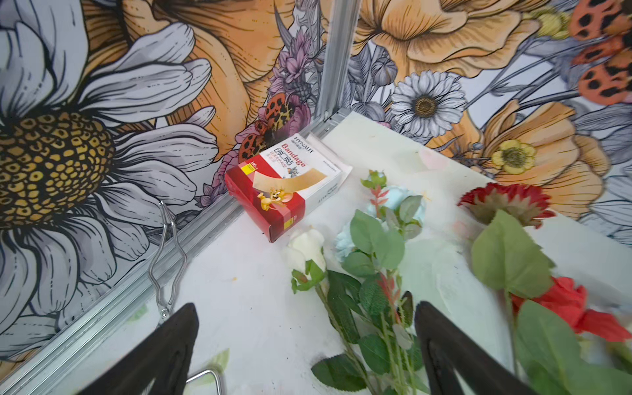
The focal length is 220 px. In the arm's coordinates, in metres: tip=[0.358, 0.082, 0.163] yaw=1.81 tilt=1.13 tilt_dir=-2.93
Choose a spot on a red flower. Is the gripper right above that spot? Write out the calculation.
Red flower: pixel (521, 199)
Spot straight below the gripper: (301, 351)
Error right in the image ≈ 0.282 m
Error up in the image ≈ 0.149 m
Image right, in the arm's axes = (cos(yaw), sin(yaw)) = (cos(1.81), sin(1.81)) = (-0.237, 0.972)
Image up, in the arm's axes = (-sin(yaw), cos(yaw)) = (-0.972, -0.237)
Move = error right × image right + error up × image up = 0.282 × (-0.237, 0.972) + 0.149 × (-0.972, -0.237) = (-0.212, 0.239) m
New position = tip + move = (0.358, 0.082) + (-0.212, 0.239) = (0.146, 0.321) m
Length of the move = √((-0.212)² + 0.239²) = 0.319 m
Lined up (within 0.02 m)? 0.319 ≥ 0.02, so no
